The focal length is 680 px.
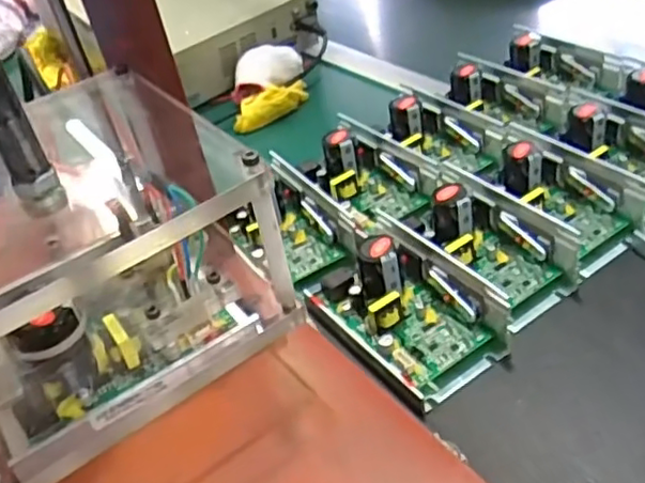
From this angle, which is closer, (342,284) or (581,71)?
(342,284)

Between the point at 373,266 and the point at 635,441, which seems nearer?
the point at 635,441

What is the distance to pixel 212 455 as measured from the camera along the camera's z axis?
313mm

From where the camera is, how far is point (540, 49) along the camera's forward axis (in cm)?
66.4

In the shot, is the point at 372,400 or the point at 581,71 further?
the point at 581,71

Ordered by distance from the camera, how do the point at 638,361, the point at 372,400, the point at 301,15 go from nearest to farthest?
the point at 372,400
the point at 638,361
the point at 301,15

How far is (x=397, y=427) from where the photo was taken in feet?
1.020

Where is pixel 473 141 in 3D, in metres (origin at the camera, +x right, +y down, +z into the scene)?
(0.129, -0.086, 0.584)

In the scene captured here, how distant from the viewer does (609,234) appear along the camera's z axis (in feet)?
1.595

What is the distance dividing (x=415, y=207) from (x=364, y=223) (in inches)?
1.77

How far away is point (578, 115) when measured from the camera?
21.26 inches

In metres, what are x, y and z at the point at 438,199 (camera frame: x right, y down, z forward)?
(0.082, -0.030, 0.483)

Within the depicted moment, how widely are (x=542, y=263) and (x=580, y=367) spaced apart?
0.264 feet

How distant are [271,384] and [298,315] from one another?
41 mm

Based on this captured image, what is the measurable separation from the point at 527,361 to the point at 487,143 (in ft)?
0.726

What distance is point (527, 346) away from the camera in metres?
0.437

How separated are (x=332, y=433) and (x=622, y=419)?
18.5 centimetres

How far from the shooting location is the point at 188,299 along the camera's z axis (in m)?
0.329

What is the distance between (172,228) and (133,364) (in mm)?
107

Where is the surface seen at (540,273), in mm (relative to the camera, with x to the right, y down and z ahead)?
(149, 22, 463)

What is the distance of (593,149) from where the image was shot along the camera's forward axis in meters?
0.540

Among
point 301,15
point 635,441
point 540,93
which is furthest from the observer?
point 301,15

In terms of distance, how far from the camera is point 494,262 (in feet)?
1.585
